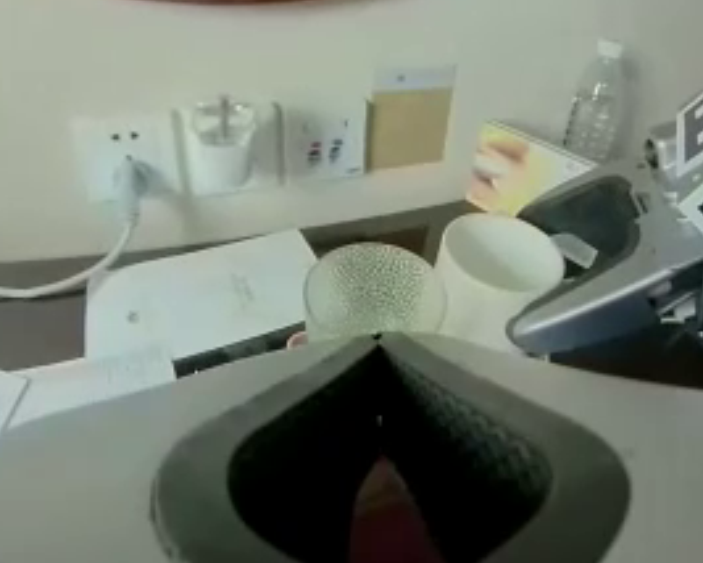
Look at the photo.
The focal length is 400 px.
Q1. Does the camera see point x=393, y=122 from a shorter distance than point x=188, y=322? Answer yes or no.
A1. No.

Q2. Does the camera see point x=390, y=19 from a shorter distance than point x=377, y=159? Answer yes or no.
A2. Yes.

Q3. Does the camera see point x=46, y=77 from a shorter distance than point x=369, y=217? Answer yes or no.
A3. Yes.

